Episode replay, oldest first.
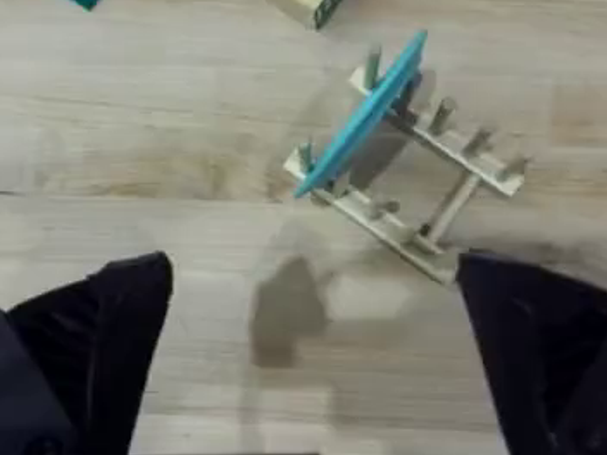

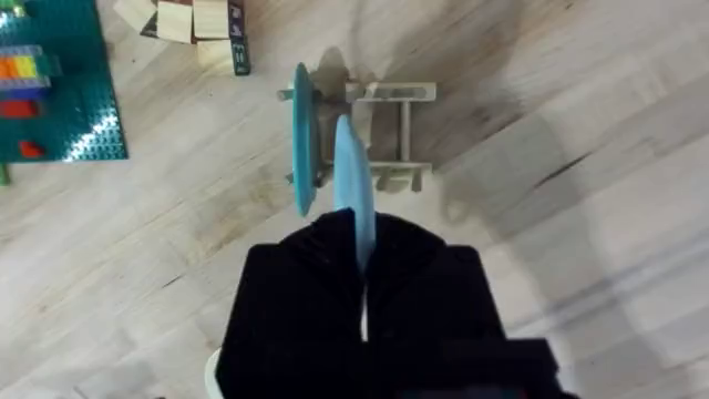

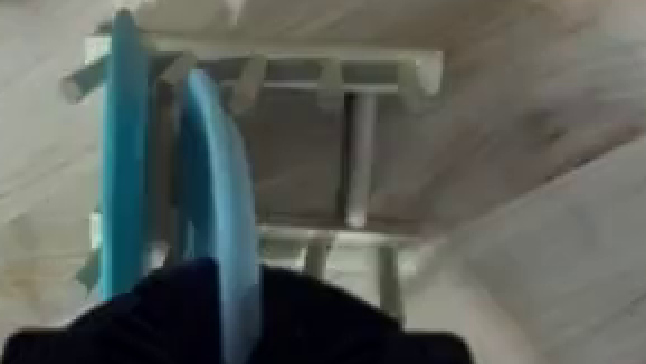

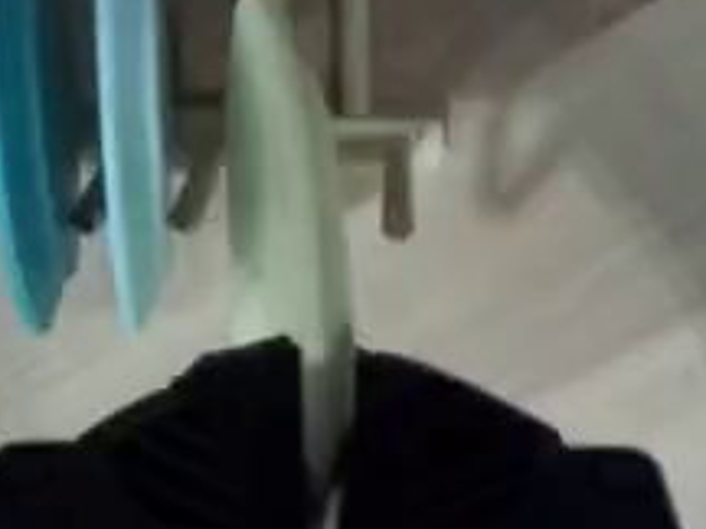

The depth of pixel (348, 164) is 34 centimetres.
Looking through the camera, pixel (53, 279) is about 26 centimetres away.
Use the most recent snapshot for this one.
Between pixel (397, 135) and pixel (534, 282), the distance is 7 centimetres.
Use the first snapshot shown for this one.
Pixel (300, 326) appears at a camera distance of 40 centimetres.
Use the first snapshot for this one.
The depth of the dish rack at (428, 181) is 41 centimetres.
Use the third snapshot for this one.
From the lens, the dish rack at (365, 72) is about 29 centimetres away.
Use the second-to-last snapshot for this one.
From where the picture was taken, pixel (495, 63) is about 30 centimetres away.
